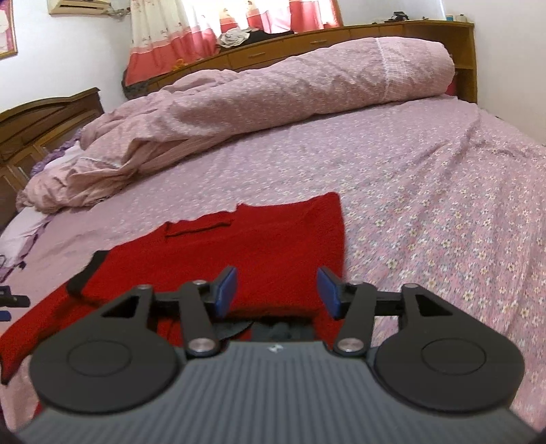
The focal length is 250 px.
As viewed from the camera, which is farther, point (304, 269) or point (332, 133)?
point (332, 133)

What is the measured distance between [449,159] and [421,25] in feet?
6.333

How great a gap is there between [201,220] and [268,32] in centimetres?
248.5

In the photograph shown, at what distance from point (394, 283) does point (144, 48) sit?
9.452 ft

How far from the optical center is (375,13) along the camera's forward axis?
74.28 inches

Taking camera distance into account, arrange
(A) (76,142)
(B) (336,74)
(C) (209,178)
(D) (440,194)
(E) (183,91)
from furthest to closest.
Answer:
1. (A) (76,142)
2. (E) (183,91)
3. (B) (336,74)
4. (C) (209,178)
5. (D) (440,194)

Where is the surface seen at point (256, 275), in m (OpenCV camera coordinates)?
(-0.020, 0.065, 0.250)

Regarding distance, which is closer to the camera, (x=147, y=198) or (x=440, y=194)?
(x=440, y=194)

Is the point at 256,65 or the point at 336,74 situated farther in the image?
the point at 256,65

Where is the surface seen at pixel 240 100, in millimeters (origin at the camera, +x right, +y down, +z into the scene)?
(-94, -283, 605)

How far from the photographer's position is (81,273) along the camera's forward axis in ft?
1.056

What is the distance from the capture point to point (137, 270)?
31.8cm

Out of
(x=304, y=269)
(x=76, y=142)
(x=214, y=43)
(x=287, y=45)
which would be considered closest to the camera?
(x=304, y=269)

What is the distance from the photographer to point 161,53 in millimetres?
2031

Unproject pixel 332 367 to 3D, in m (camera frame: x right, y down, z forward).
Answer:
(0.013, 0.035, 0.048)

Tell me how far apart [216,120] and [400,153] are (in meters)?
0.463

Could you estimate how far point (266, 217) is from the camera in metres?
0.346

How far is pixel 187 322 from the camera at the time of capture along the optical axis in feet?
0.217

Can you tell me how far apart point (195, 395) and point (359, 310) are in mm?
55

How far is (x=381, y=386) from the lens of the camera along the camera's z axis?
4.2 cm

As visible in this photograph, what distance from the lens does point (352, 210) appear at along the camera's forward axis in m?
0.325

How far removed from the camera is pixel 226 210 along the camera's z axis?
423 mm

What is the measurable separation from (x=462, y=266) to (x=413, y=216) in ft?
0.296
